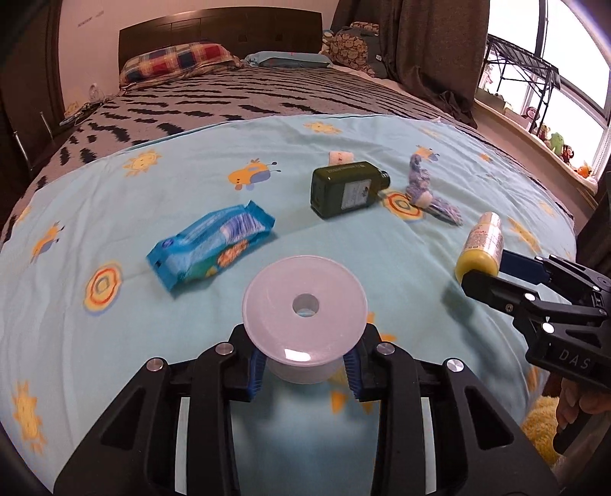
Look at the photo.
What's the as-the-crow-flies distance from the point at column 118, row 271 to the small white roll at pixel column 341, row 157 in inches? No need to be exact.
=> 9
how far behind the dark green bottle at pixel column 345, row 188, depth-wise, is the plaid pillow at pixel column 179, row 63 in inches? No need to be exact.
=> 25
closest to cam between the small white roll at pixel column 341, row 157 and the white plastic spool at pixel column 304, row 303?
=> white plastic spool
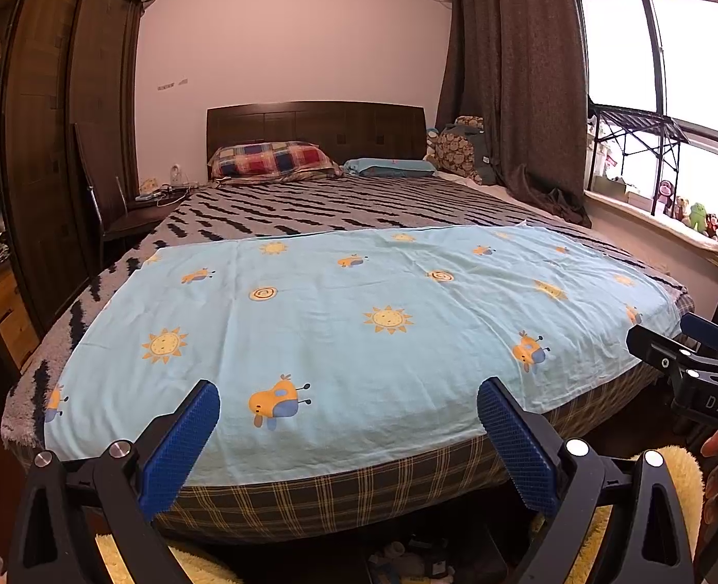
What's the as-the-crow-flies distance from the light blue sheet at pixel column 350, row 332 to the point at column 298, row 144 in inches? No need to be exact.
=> 61
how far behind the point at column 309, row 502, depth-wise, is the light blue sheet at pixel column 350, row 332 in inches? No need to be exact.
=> 5
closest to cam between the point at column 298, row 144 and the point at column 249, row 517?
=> point at column 249, row 517
